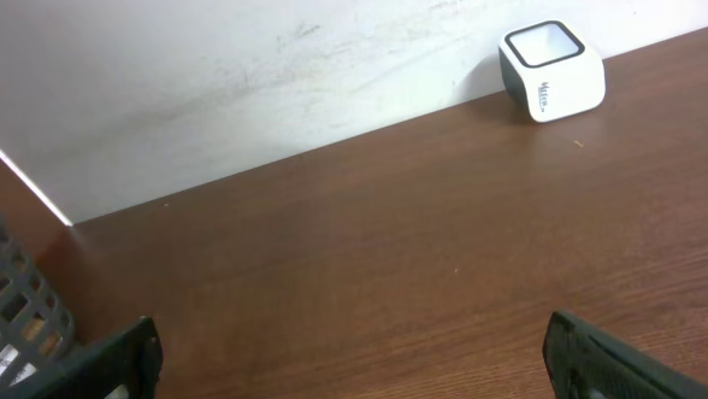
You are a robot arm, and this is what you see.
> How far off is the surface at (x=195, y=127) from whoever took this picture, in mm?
Depth: 626 mm.
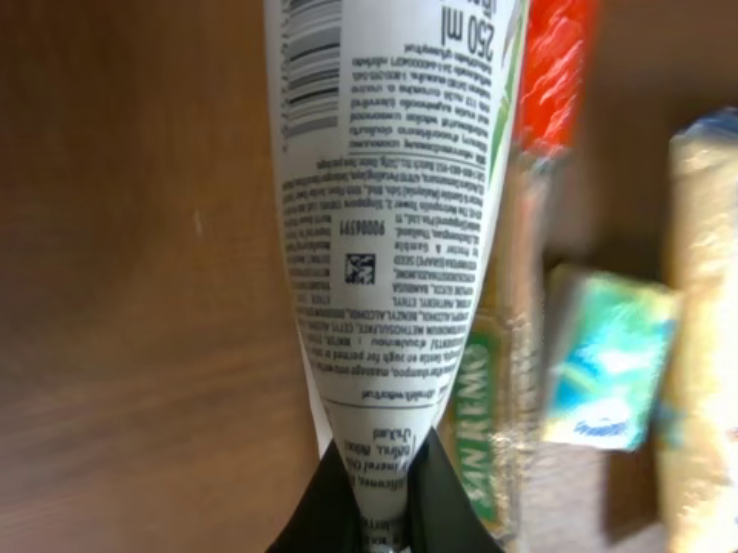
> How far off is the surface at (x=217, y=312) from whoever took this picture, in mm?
Depth: 189 mm.
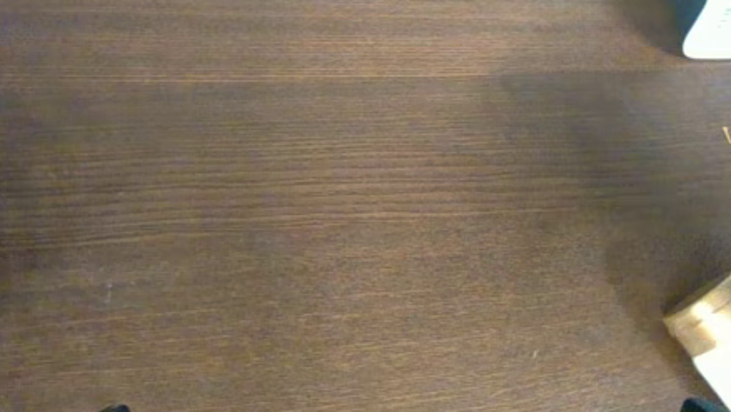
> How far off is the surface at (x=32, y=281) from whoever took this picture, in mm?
Depth: 316 mm.
